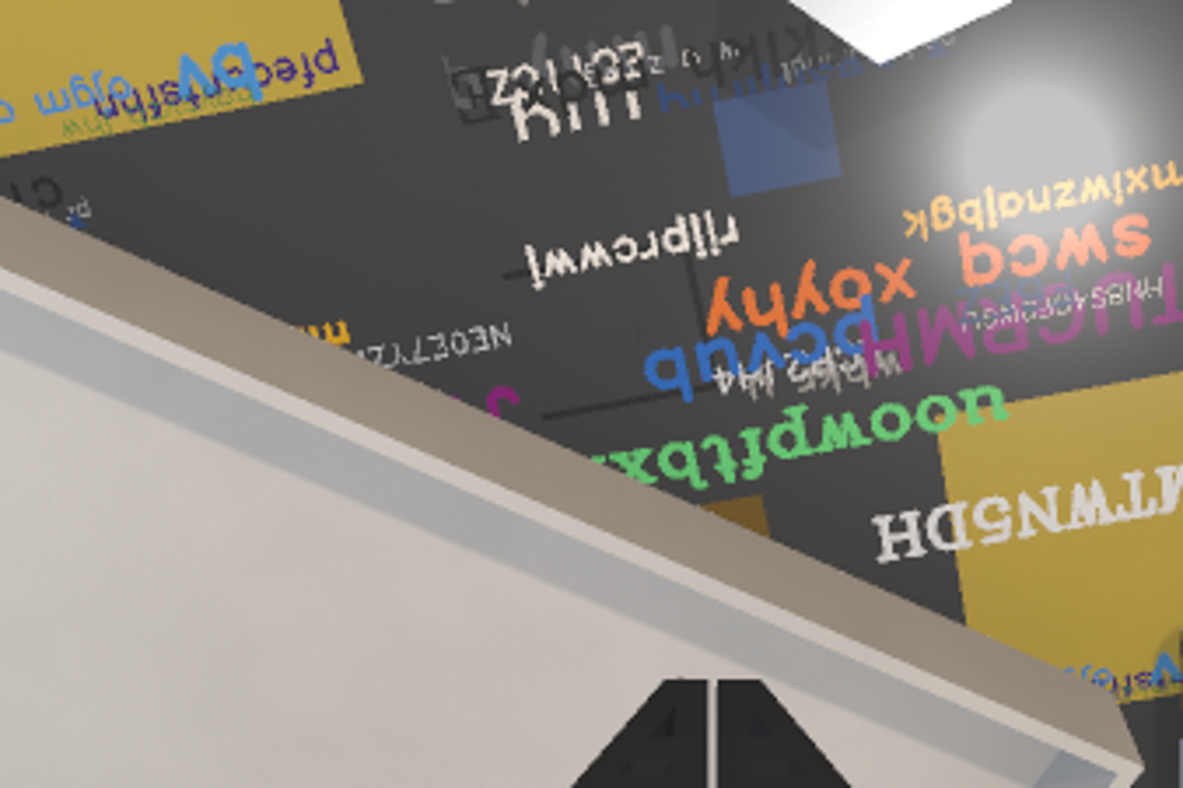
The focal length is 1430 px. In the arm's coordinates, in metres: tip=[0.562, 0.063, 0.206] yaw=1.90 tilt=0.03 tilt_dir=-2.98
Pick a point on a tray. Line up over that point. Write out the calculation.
Tray: pixel (281, 653)
Where the gripper would land: (712, 272)
Error right in the image ~ -0.086 m
Error up in the image ~ -0.081 m
Image right, in the arm's axes = (cos(yaw), sin(yaw)) = (cos(1.90), sin(1.90)) = (-0.323, 0.946)
Image up, in the arm's axes = (-sin(yaw), cos(yaw)) = (-0.946, -0.323)
Move = error right * image right + error up * image up = -0.086 * (-0.323, 0.946) + (-0.081) * (-0.946, -0.323) = (0.104, -0.055) m
New position = tip + move = (0.562, 0.063) + (0.104, -0.055) = (0.666, 0.008) m
Length of the move = sqrt(0.104**2 + (-0.055)**2) = 0.118 m
Lined up to begin with (within 0.02 m)? 0.118 >= 0.02, so no
